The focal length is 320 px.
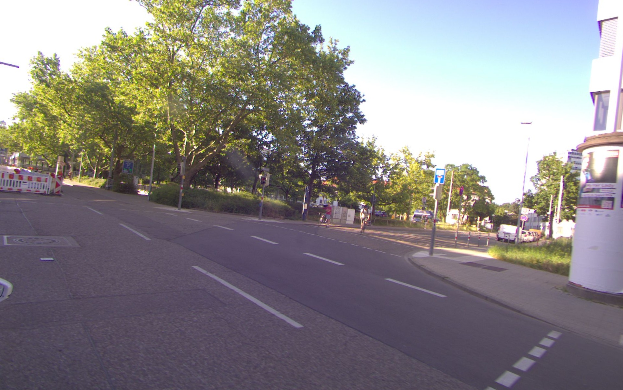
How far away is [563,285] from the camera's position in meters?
9.76

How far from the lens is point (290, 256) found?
29.5ft

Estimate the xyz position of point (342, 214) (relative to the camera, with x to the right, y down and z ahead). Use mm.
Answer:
(2680, 976, 29444)

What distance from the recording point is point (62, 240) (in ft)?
22.8

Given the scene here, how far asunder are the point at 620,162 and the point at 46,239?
1339 cm

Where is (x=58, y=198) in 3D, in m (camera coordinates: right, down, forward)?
(-14.75, -0.29, 18.54)

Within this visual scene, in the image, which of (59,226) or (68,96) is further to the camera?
(68,96)

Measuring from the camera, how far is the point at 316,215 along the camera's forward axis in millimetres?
29506

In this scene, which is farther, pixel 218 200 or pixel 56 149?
pixel 56 149

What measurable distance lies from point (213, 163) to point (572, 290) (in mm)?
36916

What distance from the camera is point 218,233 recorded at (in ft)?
37.8

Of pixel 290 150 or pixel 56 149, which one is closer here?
pixel 290 150

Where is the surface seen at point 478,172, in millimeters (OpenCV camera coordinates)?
(41306, -7592, 79771)

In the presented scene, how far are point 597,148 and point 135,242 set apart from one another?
12.0m

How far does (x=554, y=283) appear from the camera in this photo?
32.6ft

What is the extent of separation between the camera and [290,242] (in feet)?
39.0

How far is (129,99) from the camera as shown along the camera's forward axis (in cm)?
2483

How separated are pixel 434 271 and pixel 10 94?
3502 inches

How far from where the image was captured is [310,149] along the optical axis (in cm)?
3063

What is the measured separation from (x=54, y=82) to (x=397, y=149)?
134 feet

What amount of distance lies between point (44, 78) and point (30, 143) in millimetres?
35234

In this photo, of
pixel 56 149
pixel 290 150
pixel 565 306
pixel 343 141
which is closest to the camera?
pixel 565 306

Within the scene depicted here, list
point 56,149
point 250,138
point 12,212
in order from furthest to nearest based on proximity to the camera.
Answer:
point 56,149, point 250,138, point 12,212
